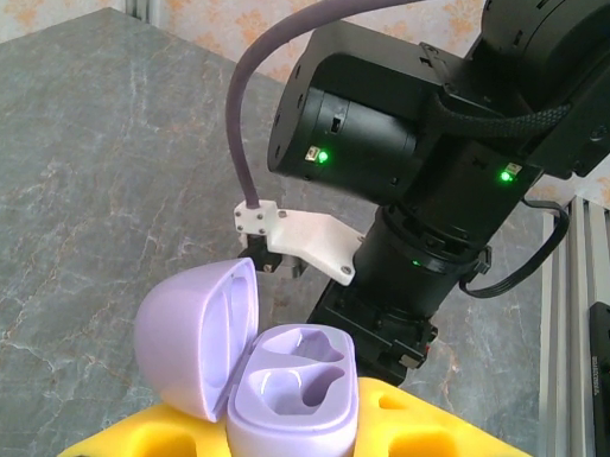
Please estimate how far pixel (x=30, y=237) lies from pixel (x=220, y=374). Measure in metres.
0.373 metres or so.
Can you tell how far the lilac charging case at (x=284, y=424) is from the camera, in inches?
2.5 inches from the camera.
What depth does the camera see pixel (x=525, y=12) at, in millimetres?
Around 186 millimetres.
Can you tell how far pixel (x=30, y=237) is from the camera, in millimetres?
The camera is 376 millimetres from pixel (x=30, y=237).
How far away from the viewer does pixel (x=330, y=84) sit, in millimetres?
Around 187 millimetres.
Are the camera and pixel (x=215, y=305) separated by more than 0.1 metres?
no
